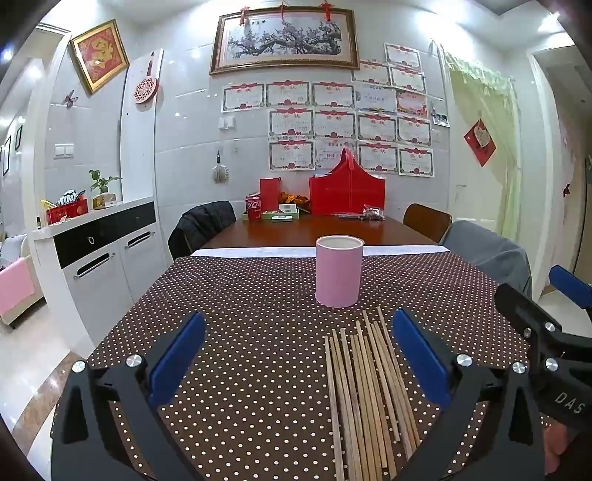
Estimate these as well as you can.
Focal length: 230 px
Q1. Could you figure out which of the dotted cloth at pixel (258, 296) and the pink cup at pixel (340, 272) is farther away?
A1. The more distant is the dotted cloth.

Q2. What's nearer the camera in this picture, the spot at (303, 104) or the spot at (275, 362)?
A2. It's the spot at (275, 362).

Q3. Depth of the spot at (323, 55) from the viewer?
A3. 107.4 centimetres or so.

